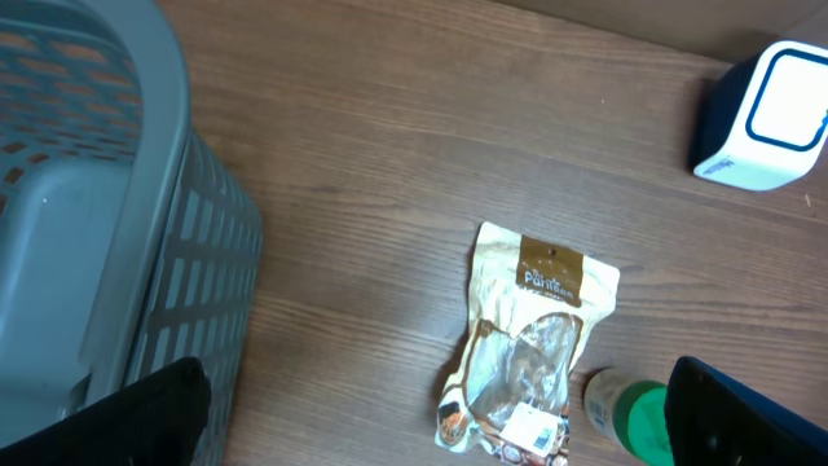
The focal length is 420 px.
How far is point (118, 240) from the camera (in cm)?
15.2
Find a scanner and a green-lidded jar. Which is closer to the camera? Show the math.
Scanner: at (771, 114), depth ≈ 39.4 cm
Green-lidded jar: at (637, 416), depth ≈ 34.2 cm
Depths: 34.2 < 39.4
Closer: green-lidded jar
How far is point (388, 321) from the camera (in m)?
0.428
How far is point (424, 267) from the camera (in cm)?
43.6
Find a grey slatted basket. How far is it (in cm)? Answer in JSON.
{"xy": [89, 220], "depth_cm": 40.7}
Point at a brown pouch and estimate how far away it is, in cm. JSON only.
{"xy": [531, 339], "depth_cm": 41.1}
